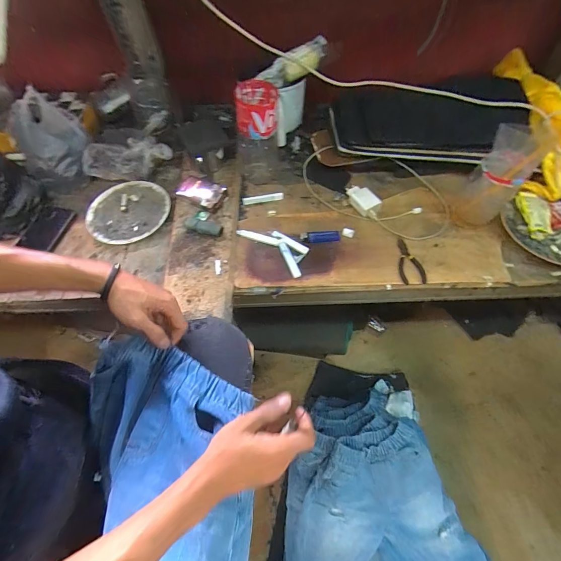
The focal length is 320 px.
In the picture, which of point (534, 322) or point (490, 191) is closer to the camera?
point (490, 191)

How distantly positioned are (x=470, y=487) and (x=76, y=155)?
1.557m

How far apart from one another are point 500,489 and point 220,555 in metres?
1.189

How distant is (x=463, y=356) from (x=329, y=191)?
3.348 ft

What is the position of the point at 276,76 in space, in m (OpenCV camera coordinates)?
(-0.009, -0.467, 0.723)

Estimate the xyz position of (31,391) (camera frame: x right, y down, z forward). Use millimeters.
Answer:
(-315, 140, 400)

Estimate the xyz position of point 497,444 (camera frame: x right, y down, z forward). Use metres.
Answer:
(0.817, 0.616, 1.189)

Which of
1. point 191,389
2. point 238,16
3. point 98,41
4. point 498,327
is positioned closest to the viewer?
point 191,389

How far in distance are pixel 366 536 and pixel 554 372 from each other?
107.3cm

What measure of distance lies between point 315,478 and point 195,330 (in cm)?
59.1

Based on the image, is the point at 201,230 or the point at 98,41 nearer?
the point at 201,230

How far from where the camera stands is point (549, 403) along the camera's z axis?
1.266 metres

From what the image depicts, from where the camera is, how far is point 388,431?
87.8cm

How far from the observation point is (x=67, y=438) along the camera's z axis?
416 millimetres

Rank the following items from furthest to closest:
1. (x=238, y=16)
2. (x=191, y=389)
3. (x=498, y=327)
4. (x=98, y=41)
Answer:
(x=498, y=327) → (x=98, y=41) → (x=238, y=16) → (x=191, y=389)

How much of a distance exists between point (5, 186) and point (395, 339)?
1.338 meters

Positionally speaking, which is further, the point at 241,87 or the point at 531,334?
the point at 531,334

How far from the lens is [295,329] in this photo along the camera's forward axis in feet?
3.972

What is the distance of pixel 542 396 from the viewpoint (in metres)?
1.278

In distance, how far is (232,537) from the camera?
378mm

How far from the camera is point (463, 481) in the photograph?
3.704 ft

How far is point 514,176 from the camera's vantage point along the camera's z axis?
57.2 cm

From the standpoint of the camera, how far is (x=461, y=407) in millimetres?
1248
